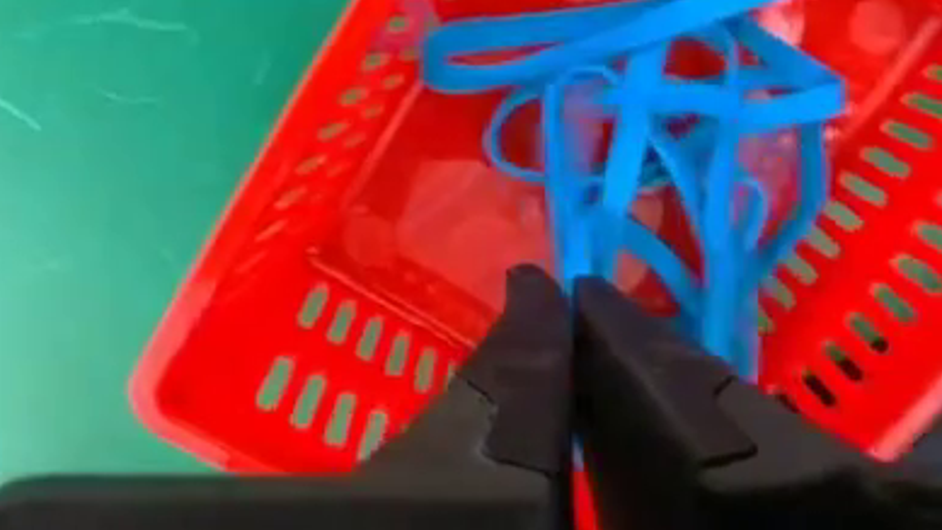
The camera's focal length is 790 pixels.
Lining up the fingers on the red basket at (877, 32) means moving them 7.0 centimeters right and 2.6 centimeters up.
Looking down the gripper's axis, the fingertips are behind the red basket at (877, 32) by 6.9 centimeters.
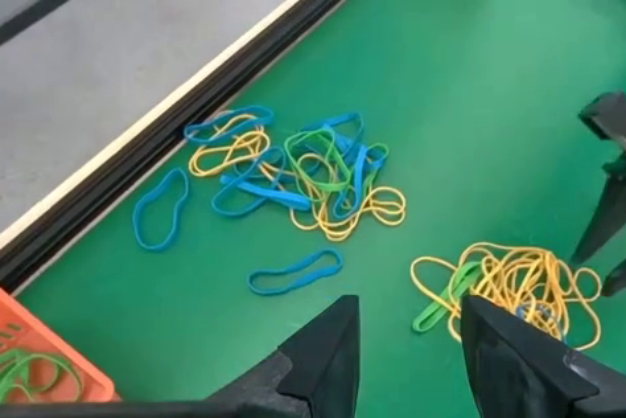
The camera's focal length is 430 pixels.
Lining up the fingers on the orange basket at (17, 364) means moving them 24.8 centimeters left and 11.9 centimeters down.
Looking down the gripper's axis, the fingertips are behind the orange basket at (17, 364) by 14.2 centimeters.
